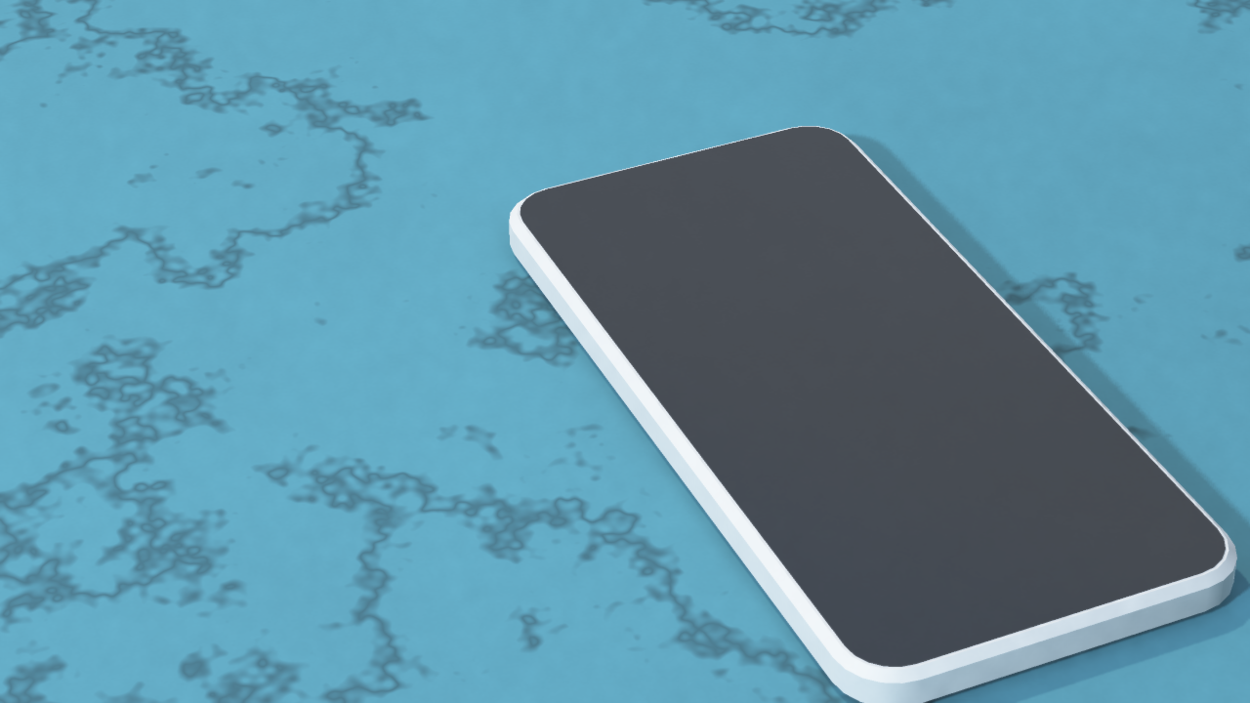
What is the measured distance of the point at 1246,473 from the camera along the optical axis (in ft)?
1.690

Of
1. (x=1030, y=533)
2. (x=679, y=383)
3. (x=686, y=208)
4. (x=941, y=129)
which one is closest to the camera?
(x=1030, y=533)

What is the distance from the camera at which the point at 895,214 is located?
1.850 feet

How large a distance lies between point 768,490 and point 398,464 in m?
0.065

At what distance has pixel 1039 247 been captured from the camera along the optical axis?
56.9 cm

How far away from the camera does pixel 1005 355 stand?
528 millimetres

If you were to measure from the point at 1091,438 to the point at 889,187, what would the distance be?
3.21 inches

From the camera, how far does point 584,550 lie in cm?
49.9

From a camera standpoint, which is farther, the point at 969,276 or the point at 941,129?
the point at 941,129

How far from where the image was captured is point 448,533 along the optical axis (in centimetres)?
50.3

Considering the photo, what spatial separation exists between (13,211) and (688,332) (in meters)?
0.138

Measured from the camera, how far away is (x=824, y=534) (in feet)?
1.606

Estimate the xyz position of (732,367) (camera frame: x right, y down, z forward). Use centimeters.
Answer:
(1.9, 0.3, 52.6)

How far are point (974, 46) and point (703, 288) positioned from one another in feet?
0.374

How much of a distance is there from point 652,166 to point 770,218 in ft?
0.092

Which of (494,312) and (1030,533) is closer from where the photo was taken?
(1030,533)

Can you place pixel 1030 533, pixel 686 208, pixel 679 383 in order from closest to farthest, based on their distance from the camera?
pixel 1030 533 < pixel 679 383 < pixel 686 208

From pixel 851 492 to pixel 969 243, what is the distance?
0.291 feet

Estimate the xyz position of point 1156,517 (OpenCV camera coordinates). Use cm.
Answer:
(8.6, 2.7, 49.3)

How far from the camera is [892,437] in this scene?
1.673 ft

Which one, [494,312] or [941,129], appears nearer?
[494,312]

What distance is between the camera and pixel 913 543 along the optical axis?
488mm

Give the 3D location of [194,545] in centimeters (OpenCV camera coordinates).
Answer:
(-7.1, 3.2, 50.1)
